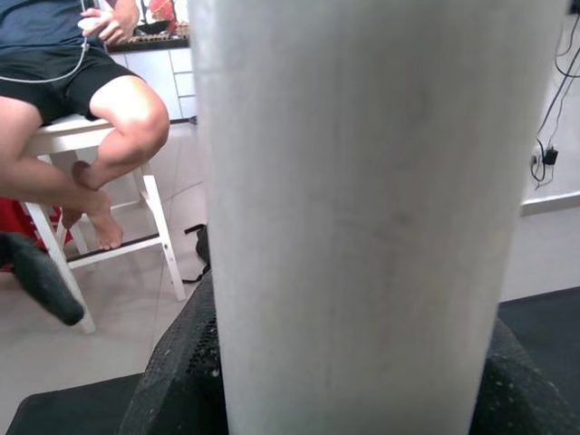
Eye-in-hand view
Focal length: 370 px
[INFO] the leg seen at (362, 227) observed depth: 4.7 centimetres.
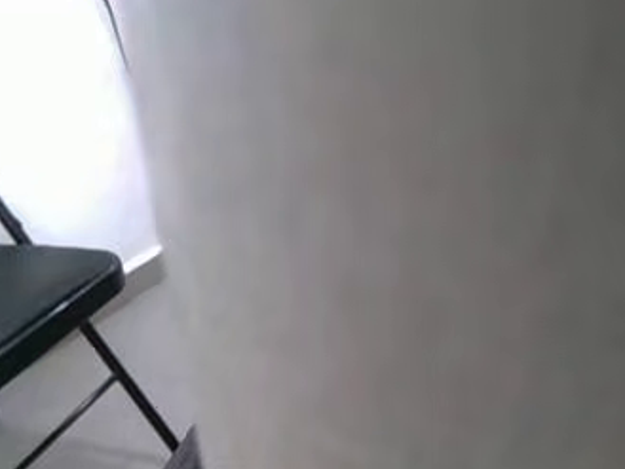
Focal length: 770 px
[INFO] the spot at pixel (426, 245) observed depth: 4.8 centimetres.
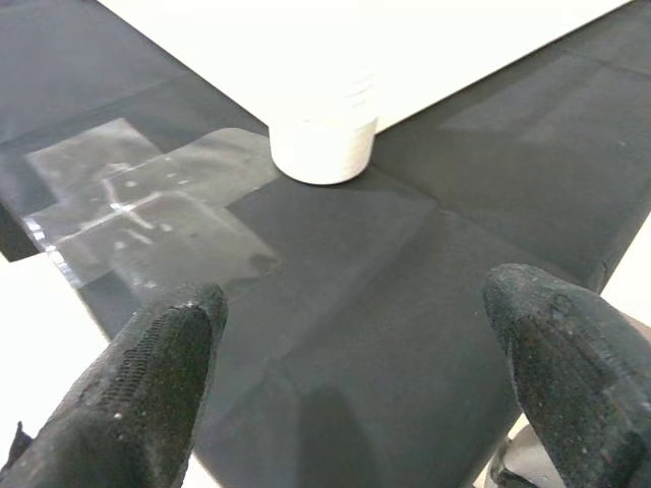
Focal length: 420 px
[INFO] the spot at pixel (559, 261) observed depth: 19.5 centimetres.
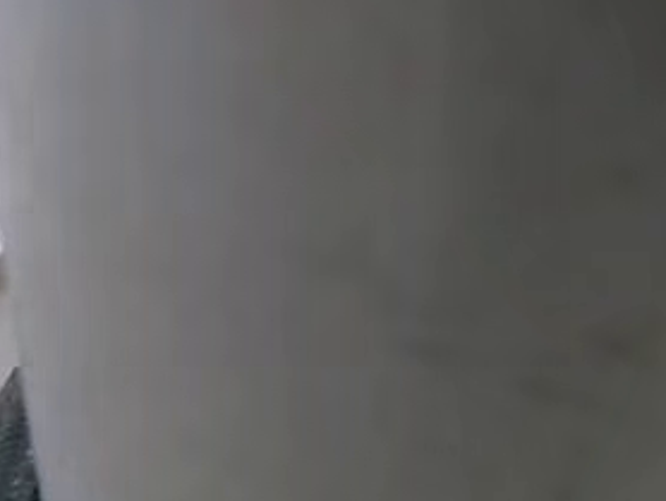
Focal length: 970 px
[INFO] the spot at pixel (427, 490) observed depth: 5.7 centimetres.
